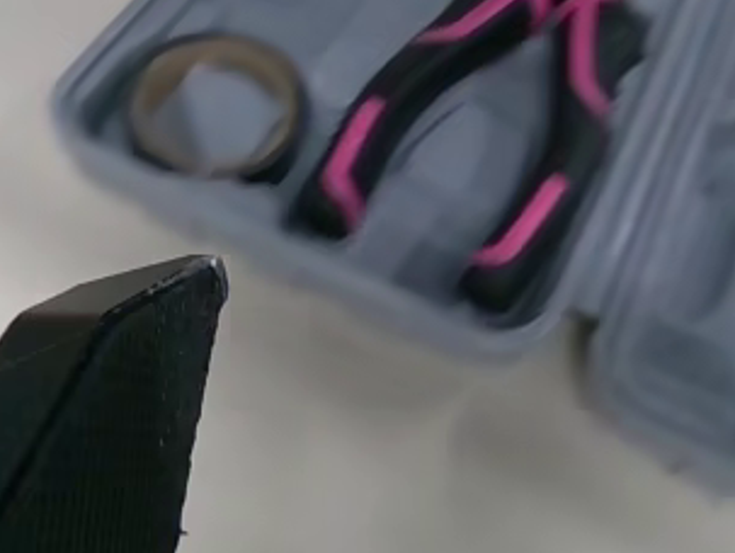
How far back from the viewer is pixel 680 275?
21.8 centimetres

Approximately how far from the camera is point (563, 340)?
0.707ft

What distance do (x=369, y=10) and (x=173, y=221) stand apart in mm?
81

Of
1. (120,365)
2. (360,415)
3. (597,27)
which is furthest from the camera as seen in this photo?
(597,27)

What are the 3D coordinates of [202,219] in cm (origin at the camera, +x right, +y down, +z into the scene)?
(-3.5, -1.3, 20.8)

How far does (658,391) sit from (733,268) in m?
0.05

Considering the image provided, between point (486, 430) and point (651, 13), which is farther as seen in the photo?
point (651, 13)

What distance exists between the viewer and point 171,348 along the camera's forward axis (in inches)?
3.46

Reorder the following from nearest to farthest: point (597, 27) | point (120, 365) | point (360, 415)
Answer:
point (120, 365) < point (360, 415) < point (597, 27)

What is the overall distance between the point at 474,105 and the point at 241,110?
5.8 centimetres

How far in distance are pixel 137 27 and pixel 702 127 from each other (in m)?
0.14

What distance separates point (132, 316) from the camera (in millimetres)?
79

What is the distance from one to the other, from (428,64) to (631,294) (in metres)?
0.07

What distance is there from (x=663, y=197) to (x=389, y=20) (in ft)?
0.28

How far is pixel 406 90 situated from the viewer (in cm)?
22.4

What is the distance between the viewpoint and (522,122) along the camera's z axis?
238mm

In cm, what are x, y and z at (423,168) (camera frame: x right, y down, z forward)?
(1.4, -2.7, 22.9)

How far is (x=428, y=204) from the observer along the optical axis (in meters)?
0.22

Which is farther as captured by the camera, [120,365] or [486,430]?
[486,430]

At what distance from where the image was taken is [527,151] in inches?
9.22

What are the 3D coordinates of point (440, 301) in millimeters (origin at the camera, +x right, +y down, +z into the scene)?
(16, 5, 211)

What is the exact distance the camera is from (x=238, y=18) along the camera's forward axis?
9.60 inches

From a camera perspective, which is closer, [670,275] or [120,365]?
[120,365]
